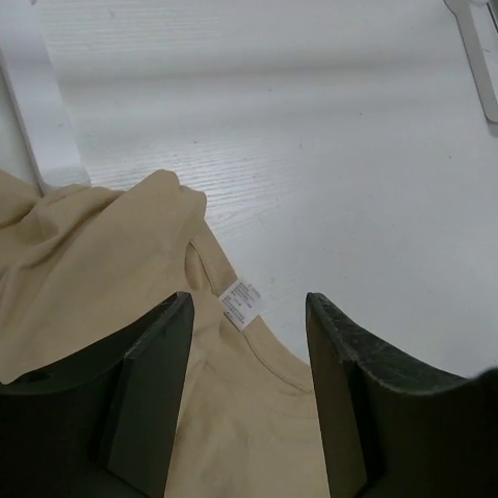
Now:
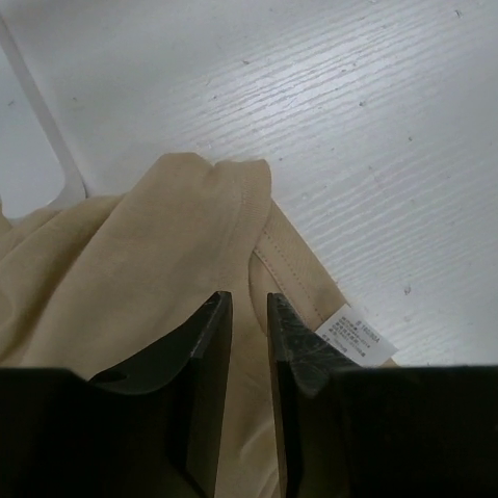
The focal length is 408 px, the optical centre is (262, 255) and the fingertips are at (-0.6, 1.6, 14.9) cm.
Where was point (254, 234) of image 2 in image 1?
[192, 232]
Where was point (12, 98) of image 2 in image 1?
[62, 122]
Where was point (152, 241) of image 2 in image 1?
[139, 220]
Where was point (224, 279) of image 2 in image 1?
[175, 250]
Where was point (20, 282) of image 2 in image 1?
[65, 218]
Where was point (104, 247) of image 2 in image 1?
[112, 216]
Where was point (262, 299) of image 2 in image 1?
[193, 271]
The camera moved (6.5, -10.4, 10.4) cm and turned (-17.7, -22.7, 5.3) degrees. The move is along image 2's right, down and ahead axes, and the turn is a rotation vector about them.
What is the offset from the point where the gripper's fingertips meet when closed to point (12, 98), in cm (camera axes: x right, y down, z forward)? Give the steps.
Same point in image 1: (62, 122)
Lens distortion: small
Corrected for the turn = (62, 122) rotated by (17.7, 22.7, -5.3) degrees = (206, 1)
Shift in x = 206 - 12 = 194 px
Pixels from centre = 206 - 262 = -56 px
Depth = (focal length * move right - pixels from centre * move ahead) / shift = (408 * 6.5 - (-56) * 10.4) / 194 = (2652 - (-582.4)) / 194 = 3234.4 / 194 = 16.7 cm
Right of the camera ≈ -10.4 cm
Down from the camera ≈ -6.5 cm
From the fingertips = (right, down, depth) - fingertips = (-10.4, -6.5, 16.7) - (-0.6, 1.6, 14.9) = (-9.8, -8.1, 1.8) cm
If I closed now, would that point be between the fingertips? no
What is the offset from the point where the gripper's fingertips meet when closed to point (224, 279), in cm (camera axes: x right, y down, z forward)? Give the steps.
Same point in image 1: (175, 250)
Lens distortion: small
Corrected for the turn = (175, 250) rotated by (17.7, 22.7, -5.3) degrees = (333, 119)
Shift in y = 119 - 279 = -160 px
Pixels from centre = 119 - 255 = -136 px
Depth = (focal length * move down - pixels from centre * move ahead) / shift = (408 * (-10.4) - (-136) * 10.4) / (-160) = (-4243.2 - (-1414.4)) / (-160) = -2828.8 / (-160) = 17.7 cm
Right of the camera = (x - centre x) * depth / focal length = (224 - 262) * 17.7 / 408 = -1.6 cm
Down from the camera = (y - centre y) * depth / focal length = (279 - 255) * 17.7 / 408 = 1.0 cm
From the fingertips = (right, down, depth) - fingertips = (-1.6, 1.0, 17.7) - (-0.6, 1.6, 14.9) = (-1.0, -0.6, 2.8) cm
If I closed now, would that point be between the fingertips? no
